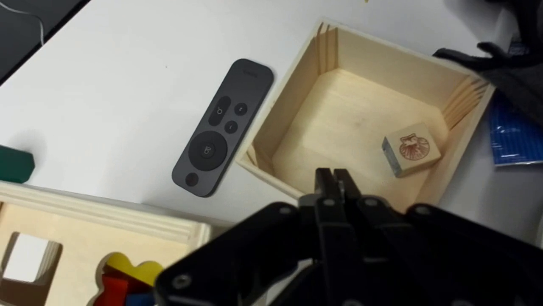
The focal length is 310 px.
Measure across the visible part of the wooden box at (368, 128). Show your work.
Real size ≈ 13.1 cm
Edge pixels: (278, 84), (455, 170)
Size in pixels = √((455 - 278)² + (170 - 84)²) = 197 px
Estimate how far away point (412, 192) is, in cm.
24.9
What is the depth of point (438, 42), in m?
0.280
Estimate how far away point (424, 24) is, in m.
0.286
